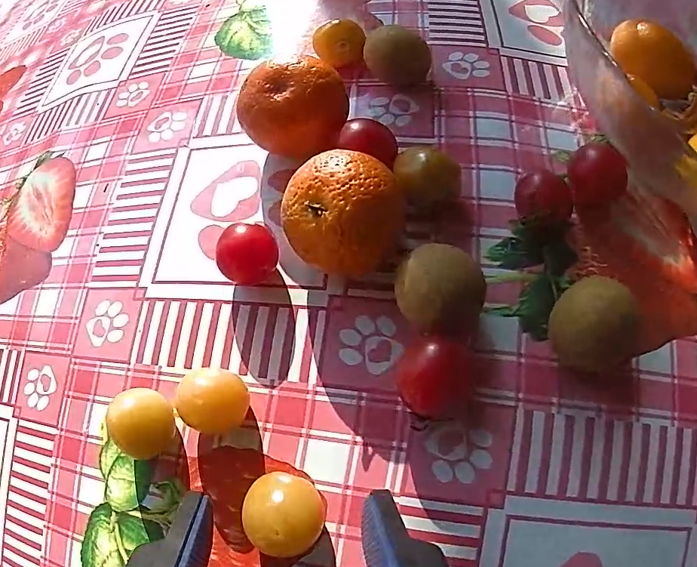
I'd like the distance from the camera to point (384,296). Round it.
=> 14 cm from the camera.
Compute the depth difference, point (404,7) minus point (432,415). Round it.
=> About 8 cm further away.
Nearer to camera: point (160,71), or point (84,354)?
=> Point (84,354) is in front.
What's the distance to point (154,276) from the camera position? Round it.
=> I'd estimate 16 cm.
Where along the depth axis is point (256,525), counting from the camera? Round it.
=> 11 cm or so.
